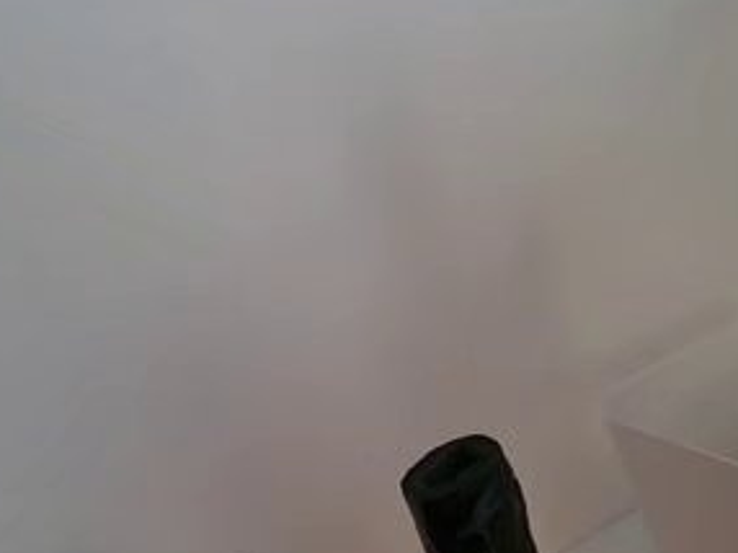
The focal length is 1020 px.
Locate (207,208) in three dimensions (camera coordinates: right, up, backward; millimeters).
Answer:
(-77, 32, -505)

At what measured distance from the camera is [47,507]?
0.482 metres

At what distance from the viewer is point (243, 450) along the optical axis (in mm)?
521

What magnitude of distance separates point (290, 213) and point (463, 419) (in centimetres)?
15.5

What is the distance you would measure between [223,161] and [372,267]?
0.315 feet

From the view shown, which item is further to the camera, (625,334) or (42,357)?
(625,334)

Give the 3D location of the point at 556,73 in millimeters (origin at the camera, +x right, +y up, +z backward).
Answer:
(106, 114, -581)

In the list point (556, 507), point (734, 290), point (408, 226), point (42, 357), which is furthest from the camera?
point (734, 290)

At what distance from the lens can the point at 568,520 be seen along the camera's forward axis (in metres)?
0.612

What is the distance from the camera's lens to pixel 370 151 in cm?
53.8

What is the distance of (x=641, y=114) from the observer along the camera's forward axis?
60.7cm

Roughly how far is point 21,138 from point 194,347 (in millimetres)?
123

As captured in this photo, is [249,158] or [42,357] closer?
[42,357]

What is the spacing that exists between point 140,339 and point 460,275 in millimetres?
178

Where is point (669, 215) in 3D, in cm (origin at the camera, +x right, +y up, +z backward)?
(18.6, 3.7, -62.3)

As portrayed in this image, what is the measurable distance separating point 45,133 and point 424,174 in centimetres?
19.2

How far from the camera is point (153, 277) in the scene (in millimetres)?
496

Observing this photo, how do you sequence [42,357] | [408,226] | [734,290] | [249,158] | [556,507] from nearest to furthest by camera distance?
[42,357] → [249,158] → [408,226] → [556,507] → [734,290]

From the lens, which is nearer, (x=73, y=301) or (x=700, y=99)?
(x=73, y=301)

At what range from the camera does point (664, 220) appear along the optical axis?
622 mm

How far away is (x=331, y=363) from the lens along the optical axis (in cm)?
53.8

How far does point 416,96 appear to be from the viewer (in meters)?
0.546

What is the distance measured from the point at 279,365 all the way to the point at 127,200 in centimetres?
11.1
